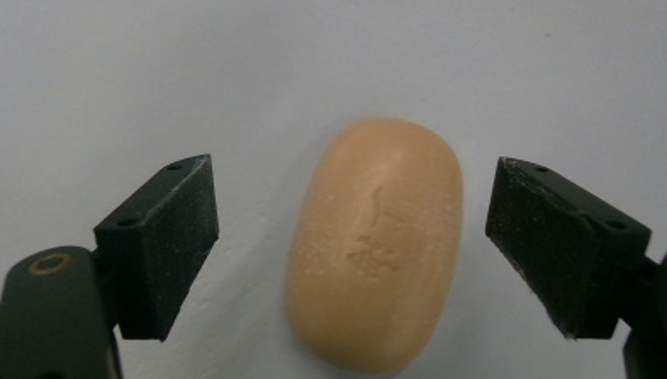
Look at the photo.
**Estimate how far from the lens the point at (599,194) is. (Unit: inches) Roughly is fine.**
It's 6 inches away.

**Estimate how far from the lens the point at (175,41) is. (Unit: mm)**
It's 168 millimeters away.

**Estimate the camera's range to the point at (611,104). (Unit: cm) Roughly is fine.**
The depth is 16 centimeters.

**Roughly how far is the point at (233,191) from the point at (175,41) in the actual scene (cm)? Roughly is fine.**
About 8 centimeters.

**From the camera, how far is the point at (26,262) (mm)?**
Approximately 67 millimeters.

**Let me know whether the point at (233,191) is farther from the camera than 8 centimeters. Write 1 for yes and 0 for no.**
1

